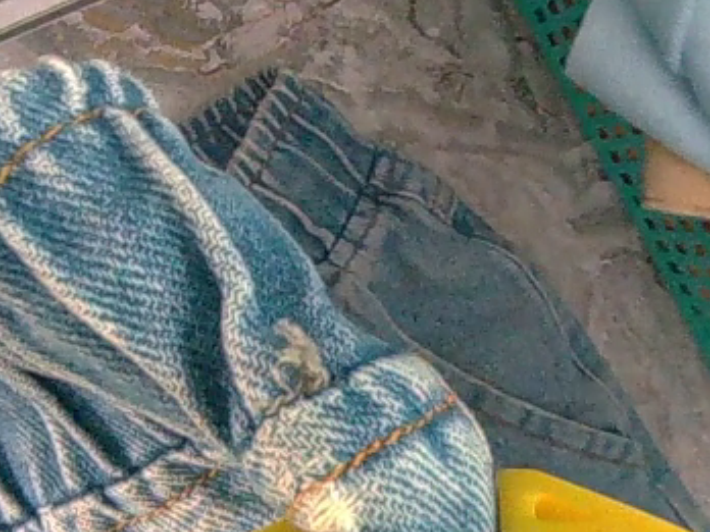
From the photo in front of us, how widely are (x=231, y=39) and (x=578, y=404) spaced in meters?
0.185

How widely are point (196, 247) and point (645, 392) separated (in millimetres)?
297

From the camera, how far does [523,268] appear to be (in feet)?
0.962

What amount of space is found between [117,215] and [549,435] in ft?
0.786

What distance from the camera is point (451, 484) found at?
0.069 meters

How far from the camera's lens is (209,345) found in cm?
7.9

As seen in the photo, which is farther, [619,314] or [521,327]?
[619,314]

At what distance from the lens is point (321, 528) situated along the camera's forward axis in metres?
0.068

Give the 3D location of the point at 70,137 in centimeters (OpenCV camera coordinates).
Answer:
(-2.7, -1.3, 8.0)

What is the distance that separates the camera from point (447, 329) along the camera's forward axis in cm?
28.6

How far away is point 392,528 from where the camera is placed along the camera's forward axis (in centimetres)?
6.6

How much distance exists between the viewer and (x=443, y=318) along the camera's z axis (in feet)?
0.937

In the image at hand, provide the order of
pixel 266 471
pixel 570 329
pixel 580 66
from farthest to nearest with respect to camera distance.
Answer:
pixel 570 329, pixel 580 66, pixel 266 471

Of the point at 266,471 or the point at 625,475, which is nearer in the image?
the point at 266,471

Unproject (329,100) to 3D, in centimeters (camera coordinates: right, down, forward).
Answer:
(-0.8, -5.5, 26.6)

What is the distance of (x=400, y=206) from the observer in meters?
0.277

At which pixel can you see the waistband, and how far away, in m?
[149, 318], 0.079 m

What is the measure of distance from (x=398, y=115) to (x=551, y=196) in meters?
0.074
